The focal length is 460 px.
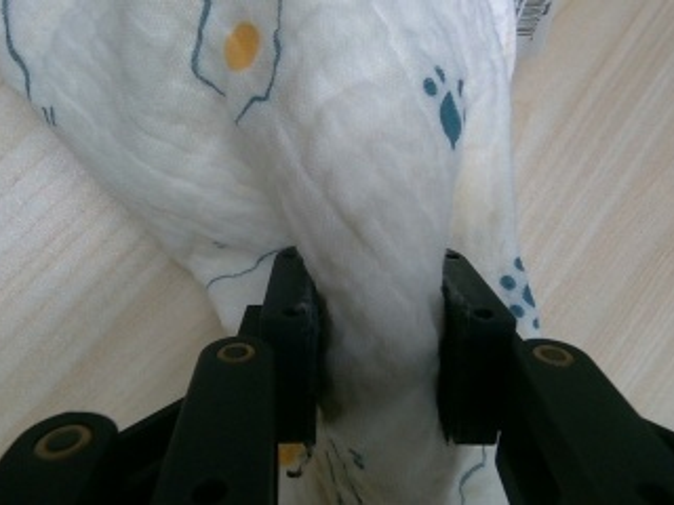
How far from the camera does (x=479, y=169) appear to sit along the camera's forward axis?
4.17 inches

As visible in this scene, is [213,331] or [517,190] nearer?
[213,331]

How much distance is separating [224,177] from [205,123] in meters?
0.011

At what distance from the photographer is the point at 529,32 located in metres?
0.158

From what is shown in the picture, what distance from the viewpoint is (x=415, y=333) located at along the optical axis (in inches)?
3.15

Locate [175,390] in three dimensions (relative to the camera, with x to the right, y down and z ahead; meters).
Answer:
(-0.047, 0.040, 0.131)

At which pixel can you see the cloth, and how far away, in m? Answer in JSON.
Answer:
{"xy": [344, 135], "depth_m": 0.075}

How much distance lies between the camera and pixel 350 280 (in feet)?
0.261

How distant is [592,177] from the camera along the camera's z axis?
16.6cm

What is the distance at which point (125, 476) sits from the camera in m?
0.060

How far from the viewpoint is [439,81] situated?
8.0cm

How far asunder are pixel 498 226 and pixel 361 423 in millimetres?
59

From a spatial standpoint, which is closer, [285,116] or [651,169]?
[285,116]

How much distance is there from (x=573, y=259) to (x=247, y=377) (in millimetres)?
140

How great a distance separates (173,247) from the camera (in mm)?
112

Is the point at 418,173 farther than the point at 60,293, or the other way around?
the point at 60,293

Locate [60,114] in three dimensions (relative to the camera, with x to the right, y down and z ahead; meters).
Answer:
(-0.057, -0.029, 0.093)

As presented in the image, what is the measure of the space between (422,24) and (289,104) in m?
0.026
